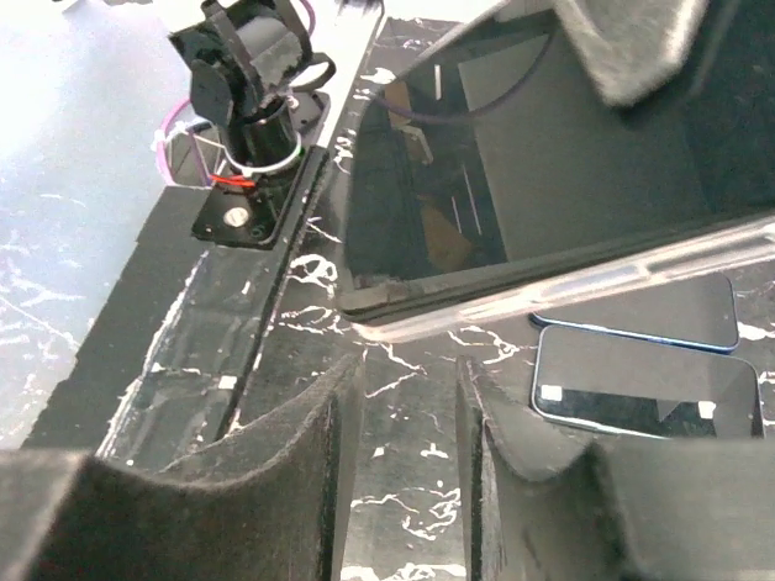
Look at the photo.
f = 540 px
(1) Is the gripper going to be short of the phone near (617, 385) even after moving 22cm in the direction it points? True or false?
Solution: false
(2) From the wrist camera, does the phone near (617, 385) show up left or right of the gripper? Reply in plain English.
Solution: Measured against the claw, the phone near (617, 385) lies right.
